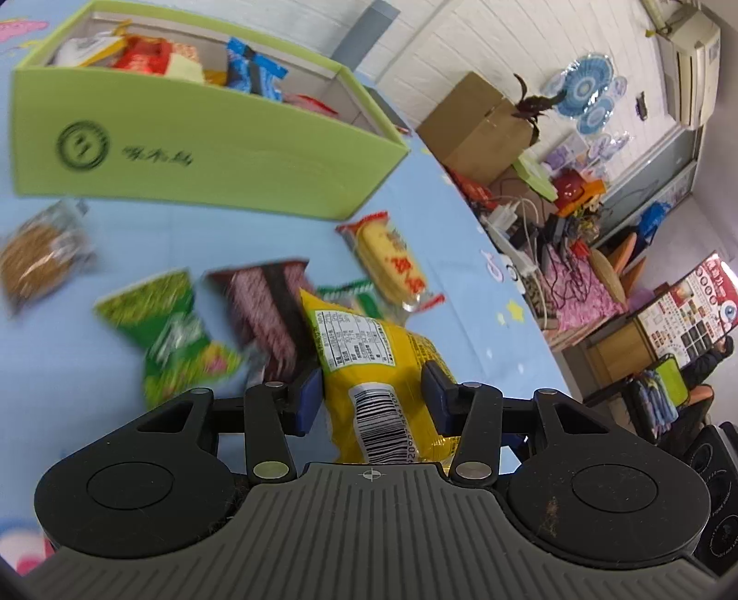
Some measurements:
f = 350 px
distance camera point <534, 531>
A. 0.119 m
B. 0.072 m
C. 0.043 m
C
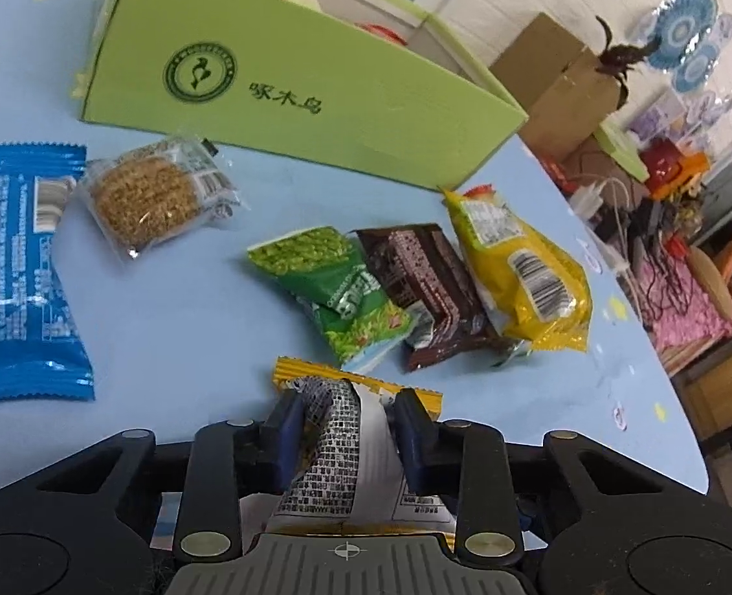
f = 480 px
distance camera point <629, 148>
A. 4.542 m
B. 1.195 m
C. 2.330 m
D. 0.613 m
B
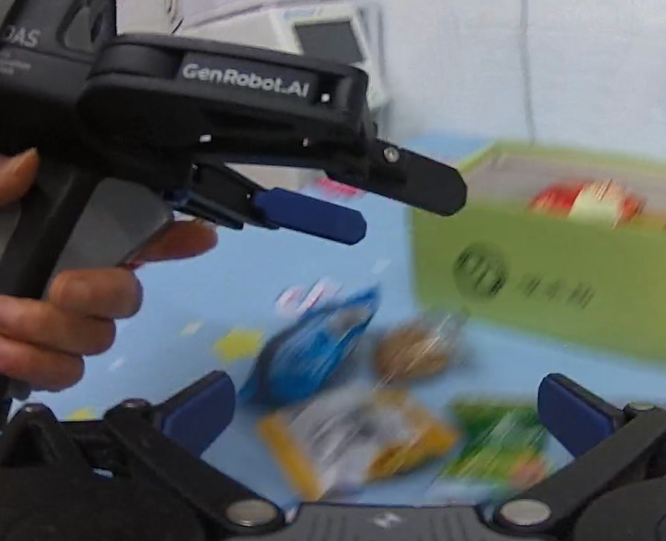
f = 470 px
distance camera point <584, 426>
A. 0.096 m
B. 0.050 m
A
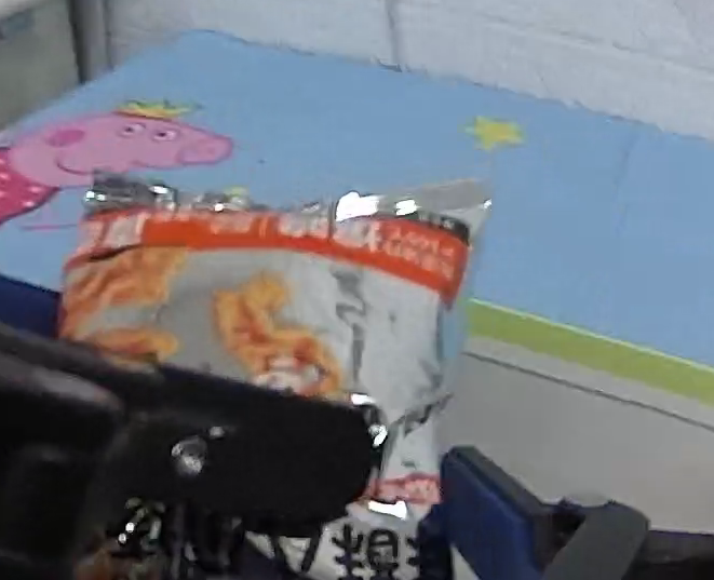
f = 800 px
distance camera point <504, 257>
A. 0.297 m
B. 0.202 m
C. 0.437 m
C
